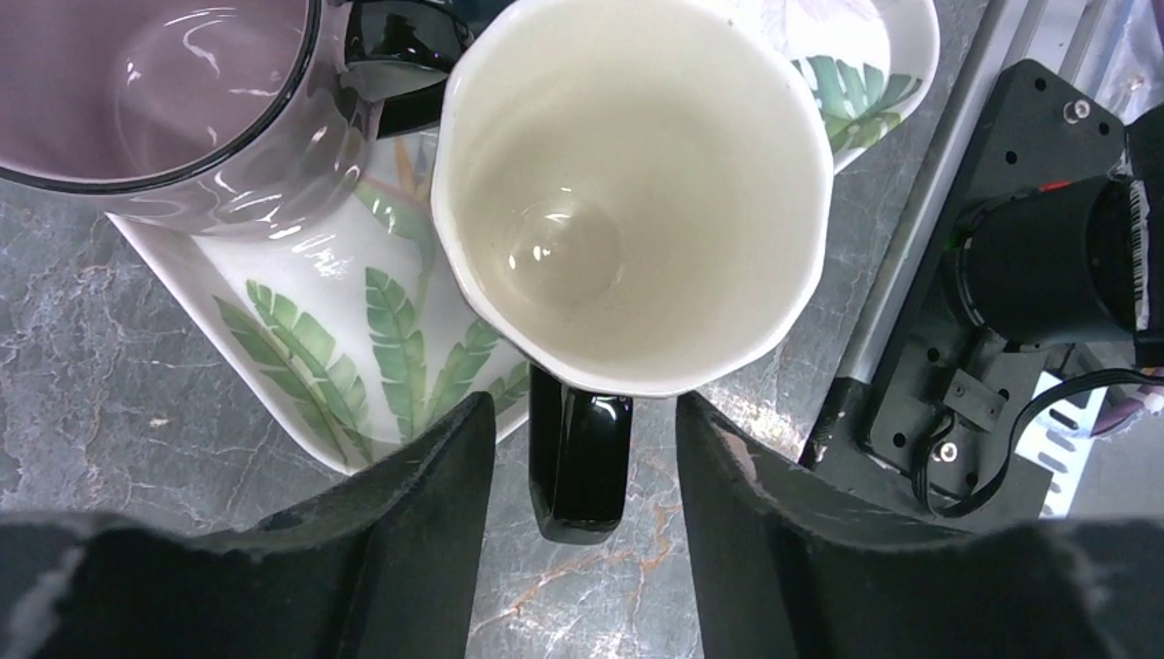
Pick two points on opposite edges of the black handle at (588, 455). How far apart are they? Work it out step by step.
Physical span ≈ 2.3 cm
Edges: (529, 454), (628, 457)
Span in the image = √((628 − 529)² + (457 − 454)²) = 99 px
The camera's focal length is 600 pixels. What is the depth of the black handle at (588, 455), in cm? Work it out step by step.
Distance from the camera = focal length × physical span / span in the image = 600 × 2.3 / 99 = 13.9 cm
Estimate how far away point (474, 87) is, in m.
0.107
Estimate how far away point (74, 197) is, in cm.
12.1
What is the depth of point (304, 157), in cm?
15.1
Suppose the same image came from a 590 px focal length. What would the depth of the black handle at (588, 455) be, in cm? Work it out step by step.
Distance from the camera = focal length × physical span / span in the image = 590 × 2.3 / 99 = 13.7 cm
